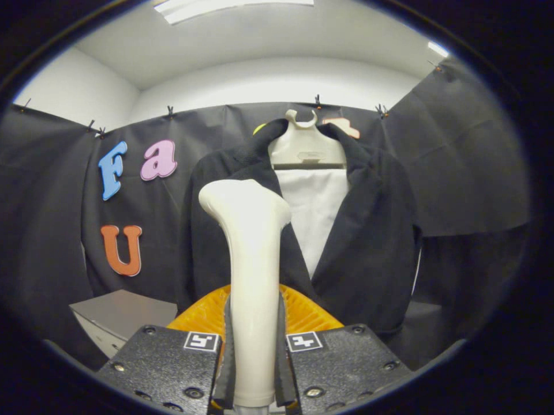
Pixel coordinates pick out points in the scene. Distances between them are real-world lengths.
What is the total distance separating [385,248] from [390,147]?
2.883 feet

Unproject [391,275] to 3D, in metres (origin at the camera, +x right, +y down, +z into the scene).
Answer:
(0.183, 0.120, 0.230)

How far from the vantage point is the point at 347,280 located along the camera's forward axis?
0.754 feet

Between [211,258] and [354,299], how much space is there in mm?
217

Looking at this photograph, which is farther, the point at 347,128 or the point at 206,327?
the point at 347,128

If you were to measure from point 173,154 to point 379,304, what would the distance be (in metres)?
0.930

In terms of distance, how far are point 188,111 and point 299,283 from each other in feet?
3.219

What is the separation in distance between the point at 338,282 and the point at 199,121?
911 millimetres

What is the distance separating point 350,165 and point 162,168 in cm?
78.2

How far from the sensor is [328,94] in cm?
90.3

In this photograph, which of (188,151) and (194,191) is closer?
(194,191)

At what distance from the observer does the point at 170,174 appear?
2.346 feet

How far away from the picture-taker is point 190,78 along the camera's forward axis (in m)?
0.977

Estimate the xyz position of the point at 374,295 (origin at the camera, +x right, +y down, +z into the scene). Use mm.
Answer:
(152, 150, 221)

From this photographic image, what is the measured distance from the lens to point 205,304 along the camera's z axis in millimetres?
95

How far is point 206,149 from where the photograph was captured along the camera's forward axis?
29.19 inches

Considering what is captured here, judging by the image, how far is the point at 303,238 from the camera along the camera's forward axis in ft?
0.830

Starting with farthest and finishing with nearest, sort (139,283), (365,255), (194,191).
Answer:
1. (139,283)
2. (194,191)
3. (365,255)

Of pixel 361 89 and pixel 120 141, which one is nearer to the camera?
pixel 120 141

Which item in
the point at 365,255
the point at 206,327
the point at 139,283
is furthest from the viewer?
the point at 139,283

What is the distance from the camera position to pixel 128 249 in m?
0.646

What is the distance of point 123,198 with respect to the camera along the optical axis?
66.6 cm

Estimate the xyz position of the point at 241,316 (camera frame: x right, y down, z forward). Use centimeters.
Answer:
(-1.9, 7.3, 8.9)
